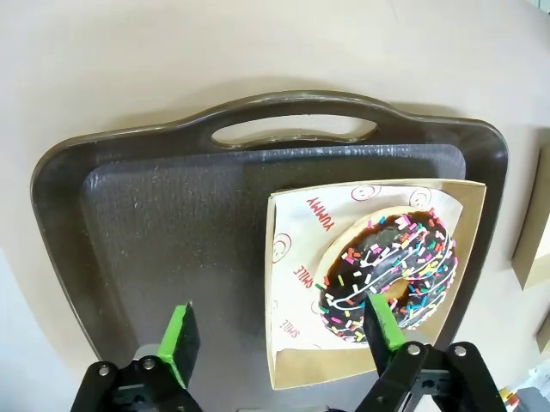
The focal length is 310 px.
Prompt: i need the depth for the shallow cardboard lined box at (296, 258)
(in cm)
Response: 17.6 cm.

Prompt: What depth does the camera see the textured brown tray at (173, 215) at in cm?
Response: 17.3 cm.

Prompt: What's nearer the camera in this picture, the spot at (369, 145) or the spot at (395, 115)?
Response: The spot at (395, 115).

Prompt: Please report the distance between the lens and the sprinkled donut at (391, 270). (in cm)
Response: 15.5 cm.

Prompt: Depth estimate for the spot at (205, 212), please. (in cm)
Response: 17.5 cm.

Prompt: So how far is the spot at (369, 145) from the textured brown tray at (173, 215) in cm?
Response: 12.0 cm.

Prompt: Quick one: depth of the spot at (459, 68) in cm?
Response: 16.3 cm.

